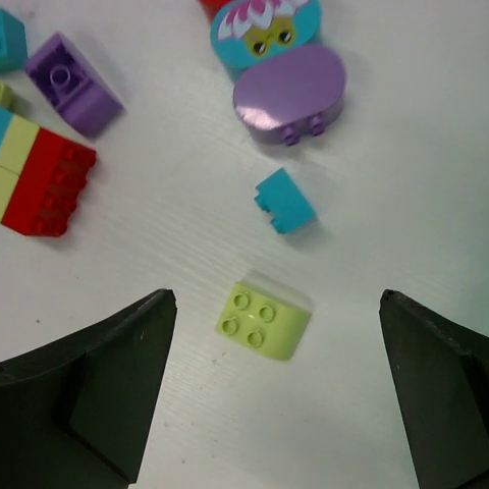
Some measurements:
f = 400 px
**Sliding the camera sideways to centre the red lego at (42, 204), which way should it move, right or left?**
left

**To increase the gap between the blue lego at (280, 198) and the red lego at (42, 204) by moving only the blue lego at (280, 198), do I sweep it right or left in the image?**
right

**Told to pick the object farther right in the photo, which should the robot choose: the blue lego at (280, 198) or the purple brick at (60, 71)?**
the blue lego

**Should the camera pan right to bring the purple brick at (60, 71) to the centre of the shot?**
no

